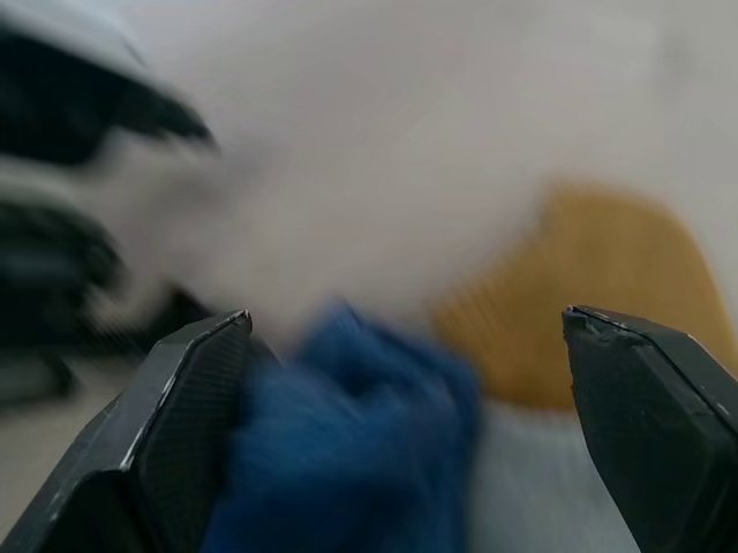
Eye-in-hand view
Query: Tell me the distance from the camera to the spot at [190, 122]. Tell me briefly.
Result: Somewhere near 0.18 meters.
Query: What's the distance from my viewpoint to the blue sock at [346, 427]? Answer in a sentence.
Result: The blue sock at [346, 427] sits about 0.08 meters away.
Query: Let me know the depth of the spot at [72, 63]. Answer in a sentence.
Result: I'd estimate 0.11 meters.
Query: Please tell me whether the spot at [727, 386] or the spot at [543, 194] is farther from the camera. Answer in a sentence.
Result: The spot at [543, 194] sits farther back.
